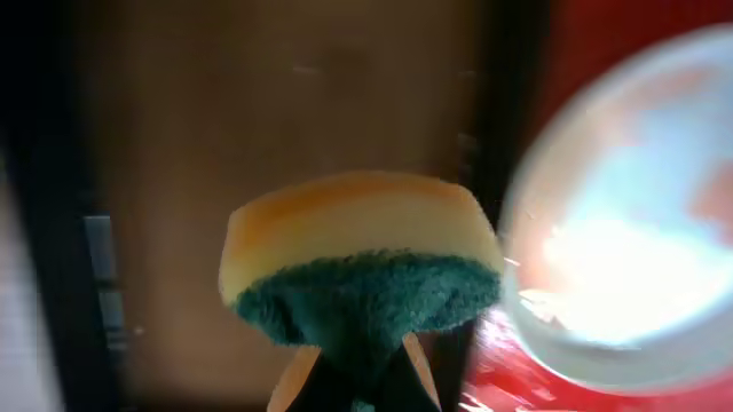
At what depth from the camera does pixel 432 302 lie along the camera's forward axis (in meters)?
0.076

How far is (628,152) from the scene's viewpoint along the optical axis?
18.7 centimetres

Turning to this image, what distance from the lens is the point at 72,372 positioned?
0.174m

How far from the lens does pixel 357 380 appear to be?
6.6cm

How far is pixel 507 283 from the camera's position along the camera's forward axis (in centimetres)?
20.7

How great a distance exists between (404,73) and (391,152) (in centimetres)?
3.7

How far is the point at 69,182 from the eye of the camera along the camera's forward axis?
165mm

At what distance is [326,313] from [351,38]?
131 mm

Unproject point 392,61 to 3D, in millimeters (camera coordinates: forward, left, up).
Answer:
(166, -10, 65)

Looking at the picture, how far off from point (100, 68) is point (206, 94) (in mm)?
45

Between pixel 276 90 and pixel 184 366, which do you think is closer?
pixel 276 90

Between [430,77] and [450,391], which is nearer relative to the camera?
[430,77]

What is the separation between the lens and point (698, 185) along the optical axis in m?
0.196

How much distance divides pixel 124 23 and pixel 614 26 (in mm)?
214

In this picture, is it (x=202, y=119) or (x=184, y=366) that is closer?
(x=202, y=119)

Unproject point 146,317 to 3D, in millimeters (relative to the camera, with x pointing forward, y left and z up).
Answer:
(201, 122, -60)

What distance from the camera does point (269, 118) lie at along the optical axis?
0.561 feet

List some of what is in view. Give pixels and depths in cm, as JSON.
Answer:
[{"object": "yellow-and-green sponge", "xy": [361, 263], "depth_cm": 6.5}]
